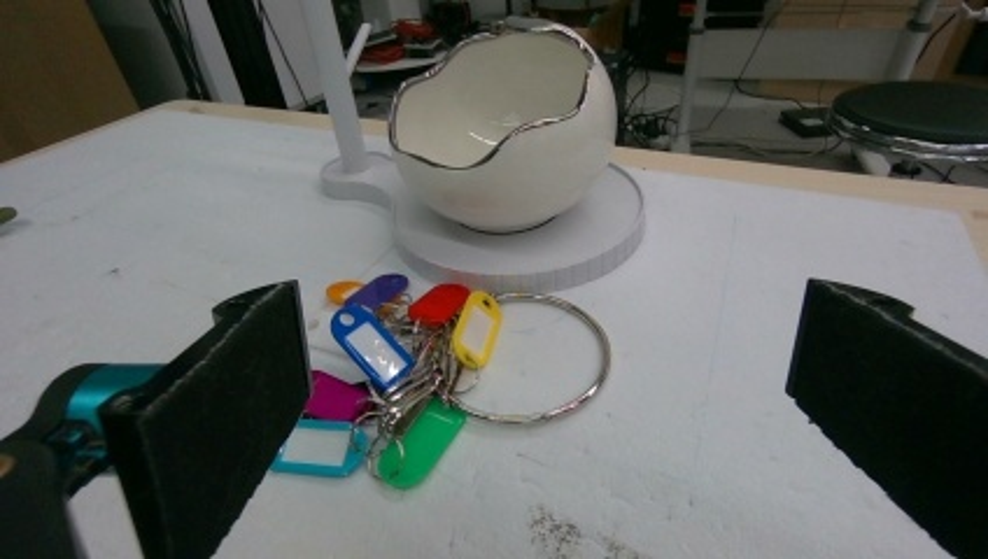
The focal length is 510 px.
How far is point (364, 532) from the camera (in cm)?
18.4
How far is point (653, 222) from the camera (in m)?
0.333
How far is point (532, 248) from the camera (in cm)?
29.7
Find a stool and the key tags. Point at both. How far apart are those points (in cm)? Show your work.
Stool: pixel (921, 110), depth ≈ 89.3 cm
Key tags: pixel (387, 376), depth ≈ 22.9 cm
Gap across the image ≈ 87.7 cm
Depth gap = 89.3 - 22.9 = 66.4 cm
Total distance = √(gap across the image² + depth gap²) = √(87.7² + 66.4²) = 110.0 cm
